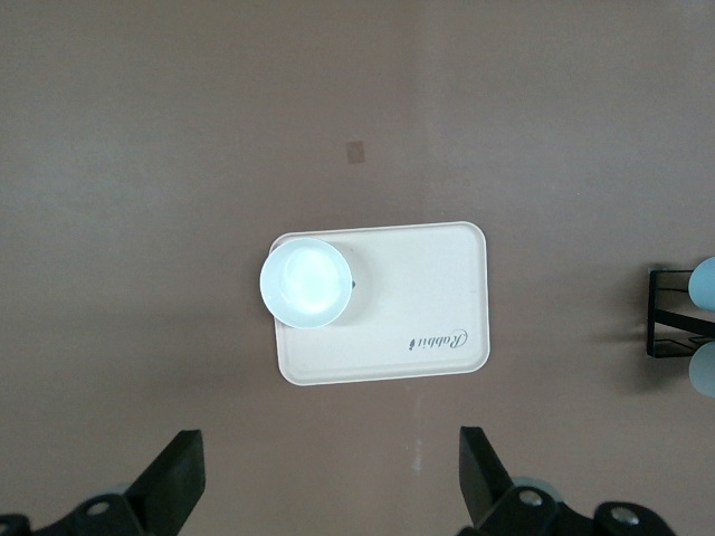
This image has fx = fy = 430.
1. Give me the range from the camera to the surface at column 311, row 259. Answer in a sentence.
The range from the camera to the surface at column 311, row 259 is 59.1 centimetres.
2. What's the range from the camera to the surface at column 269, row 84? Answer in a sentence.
The z-distance from the camera to the surface at column 269, row 84 is 58.6 centimetres.
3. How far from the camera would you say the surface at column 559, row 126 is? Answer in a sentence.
The camera is separated from the surface at column 559, row 126 by 60.7 centimetres.
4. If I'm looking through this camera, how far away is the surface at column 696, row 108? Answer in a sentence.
In this image, the depth of the surface at column 696, row 108 is roughly 61.2 centimetres.
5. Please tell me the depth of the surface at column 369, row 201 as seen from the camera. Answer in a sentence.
In this image, the depth of the surface at column 369, row 201 is roughly 60.7 centimetres.
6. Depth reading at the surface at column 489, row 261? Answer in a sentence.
Looking through the camera, the surface at column 489, row 261 is about 62.3 centimetres away.
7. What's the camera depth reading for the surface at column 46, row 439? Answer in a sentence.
The range from the camera to the surface at column 46, row 439 is 62.1 centimetres.
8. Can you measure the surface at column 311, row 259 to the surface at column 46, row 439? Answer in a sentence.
Going straight from the surface at column 311, row 259 to the surface at column 46, row 439 covers 46.7 centimetres.
